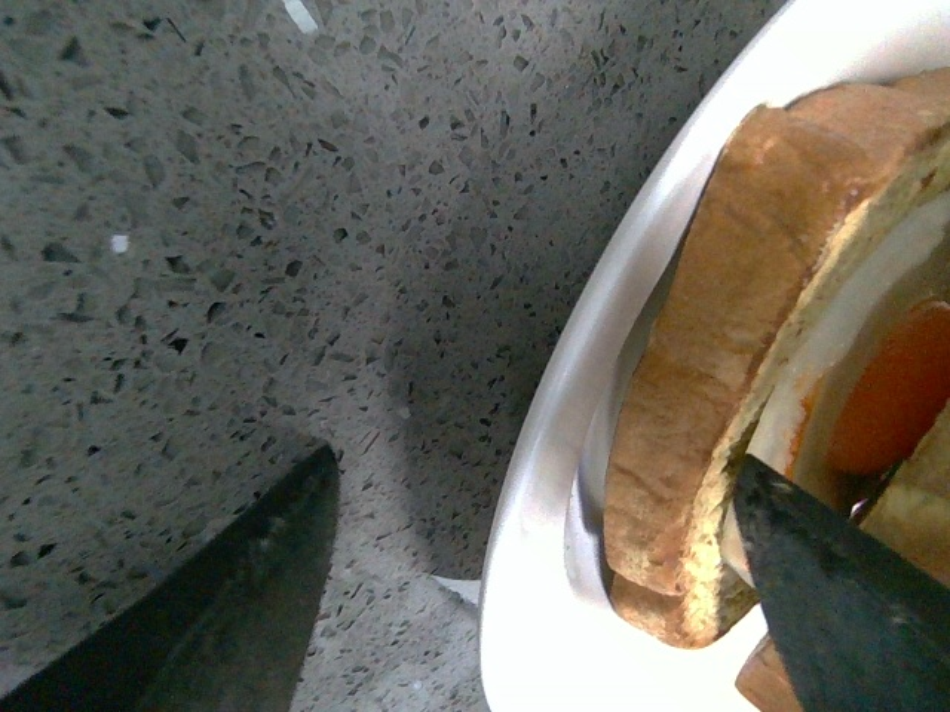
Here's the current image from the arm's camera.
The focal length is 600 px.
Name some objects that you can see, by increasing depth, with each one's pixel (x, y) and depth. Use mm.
bread slice: [799, 195]; 73 mm
white bowl: [551, 638]; 117 mm

